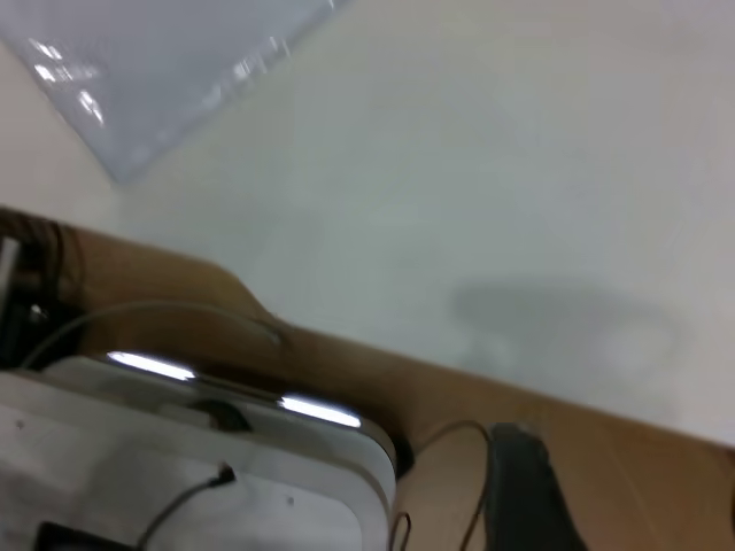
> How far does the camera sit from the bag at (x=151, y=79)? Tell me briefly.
Roughly 46.9 cm from the viewpoint.
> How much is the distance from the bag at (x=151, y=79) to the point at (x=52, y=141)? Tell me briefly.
Just about 7.9 cm.
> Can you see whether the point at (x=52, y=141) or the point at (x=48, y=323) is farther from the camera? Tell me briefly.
I think the point at (x=48, y=323).
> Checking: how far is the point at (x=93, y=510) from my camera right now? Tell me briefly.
Approximately 86.6 cm.
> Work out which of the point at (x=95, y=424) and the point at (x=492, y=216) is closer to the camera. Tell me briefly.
The point at (x=492, y=216), it seems.
